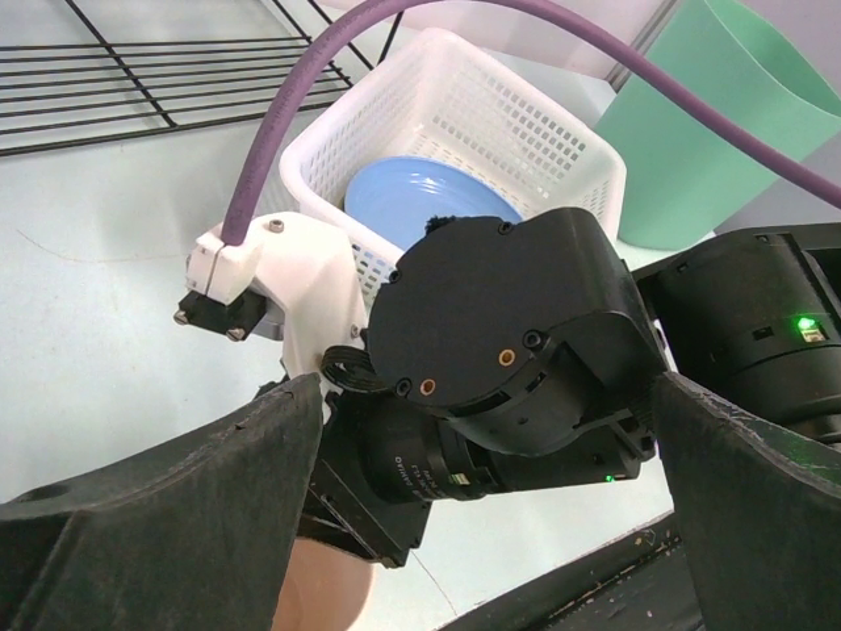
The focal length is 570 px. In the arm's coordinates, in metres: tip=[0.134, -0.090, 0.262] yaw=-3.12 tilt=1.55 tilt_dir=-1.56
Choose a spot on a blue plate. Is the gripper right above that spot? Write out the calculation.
Blue plate: at (405, 191)
Spot straight below the gripper: (486, 388)
Gap right in the image ≈ 0.035 m (as if seen from straight overhead; perspective puts the point's pixel left of the landing spot)
Gap up in the image ≈ 0.355 m
Image right, in the arm's axes = (cos(yaw), sin(yaw)) = (cos(-3.12), sin(-3.12)) = (-1.000, -0.022)
Image up, in the arm's axes = (-sin(yaw), cos(yaw)) = (0.022, -1.000)
Move = gap right · image right + gap up · image up = 0.035 · (-1.000, -0.022) + 0.355 · (0.022, -1.000) = (-0.027, -0.356) m
New position = tip + move = (0.134, -0.090) + (-0.027, -0.356) = (0.107, -0.446) m
Length of the move = √((-0.027)² + (-0.356)²) = 0.357 m
Lined up (within 0.02 m)? 0.357 ≥ 0.02, so no
